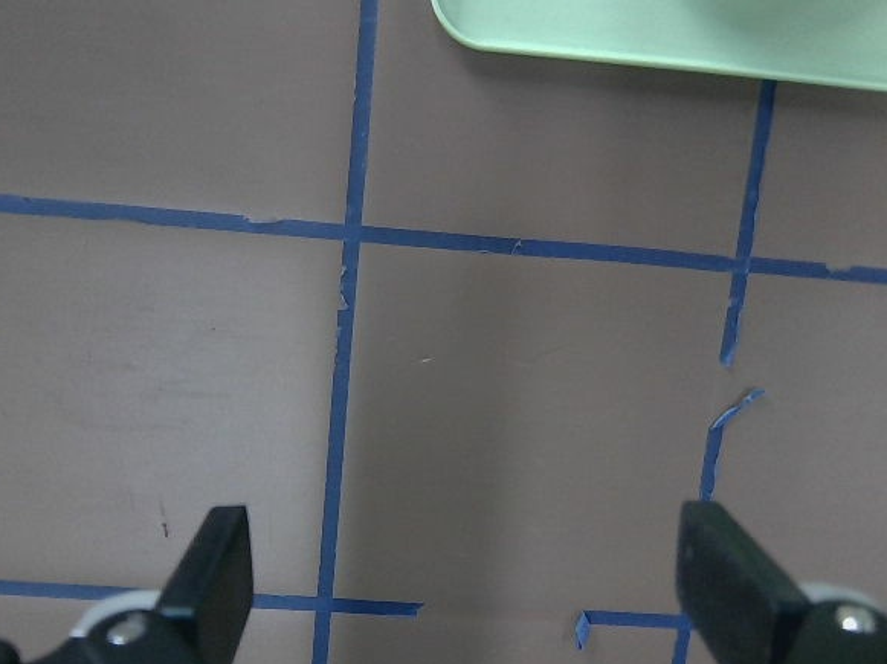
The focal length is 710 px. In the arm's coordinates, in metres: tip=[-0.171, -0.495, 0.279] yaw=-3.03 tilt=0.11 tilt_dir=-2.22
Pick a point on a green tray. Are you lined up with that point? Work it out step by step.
Green tray: pixel (800, 34)
Going straight down, the gripper lands at: (405, 357)
Error right in the image ≈ 0.235 m
Error up in the image ≈ 0.187 m
Image right, in the arm's axes = (cos(yaw), sin(yaw)) = (cos(-3.03), sin(-3.03)) = (-0.994, -0.111)
Image up, in the arm's axes = (-sin(yaw), cos(yaw)) = (0.111, -0.994)
Move = error right · image right + error up · image up = 0.235 · (-0.994, -0.111) + 0.187 · (0.111, -0.994) = (-0.213, -0.212) m
Target = tip + move = (-0.171, -0.495) + (-0.213, -0.212) = (-0.384, -0.707) m
Length of the move = √((-0.213)² + (-0.212)²) = 0.301 m
Lined up (within 0.02 m)? 0.301 ≥ 0.02, so no
